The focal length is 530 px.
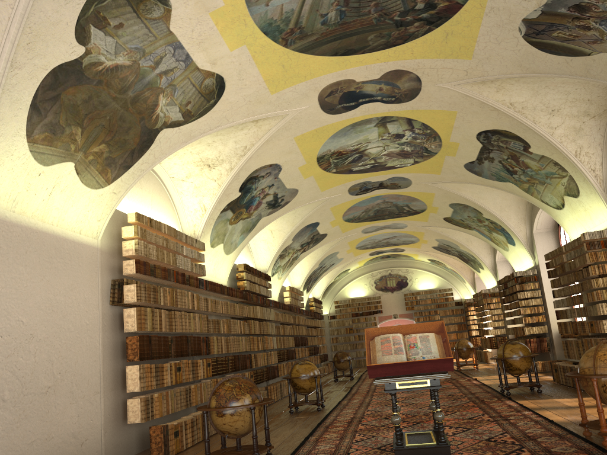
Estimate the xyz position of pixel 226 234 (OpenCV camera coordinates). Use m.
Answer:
(-2.39, -0.11, 16.25)

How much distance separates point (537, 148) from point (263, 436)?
32.3 ft

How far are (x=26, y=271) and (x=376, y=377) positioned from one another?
5.53 metres

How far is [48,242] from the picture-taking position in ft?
28.3

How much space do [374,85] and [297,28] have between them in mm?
3118

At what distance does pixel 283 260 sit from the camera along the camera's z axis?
23.6 metres

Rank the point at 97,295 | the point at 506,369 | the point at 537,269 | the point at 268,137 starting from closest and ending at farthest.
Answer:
1. the point at 97,295
2. the point at 268,137
3. the point at 506,369
4. the point at 537,269

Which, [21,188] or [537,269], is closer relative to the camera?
[21,188]

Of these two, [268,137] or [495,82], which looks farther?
[268,137]

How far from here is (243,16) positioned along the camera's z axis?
874 cm

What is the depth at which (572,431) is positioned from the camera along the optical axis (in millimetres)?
8660

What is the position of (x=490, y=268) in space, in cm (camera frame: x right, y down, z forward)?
(1008, 162, 2833)

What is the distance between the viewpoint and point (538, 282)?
20122 mm

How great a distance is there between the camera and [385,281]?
38783 millimetres

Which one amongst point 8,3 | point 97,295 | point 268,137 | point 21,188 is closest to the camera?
point 8,3

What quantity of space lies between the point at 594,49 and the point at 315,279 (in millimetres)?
24396

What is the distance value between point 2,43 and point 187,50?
118 inches

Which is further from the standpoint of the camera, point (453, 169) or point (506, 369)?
point (453, 169)

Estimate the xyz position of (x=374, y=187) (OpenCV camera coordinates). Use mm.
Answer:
(2744, -1941, 20191)

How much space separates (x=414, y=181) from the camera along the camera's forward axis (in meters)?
19.6

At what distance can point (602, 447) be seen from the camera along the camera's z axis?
739 centimetres

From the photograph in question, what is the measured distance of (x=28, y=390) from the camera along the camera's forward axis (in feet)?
25.2

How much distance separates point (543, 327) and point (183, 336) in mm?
14134
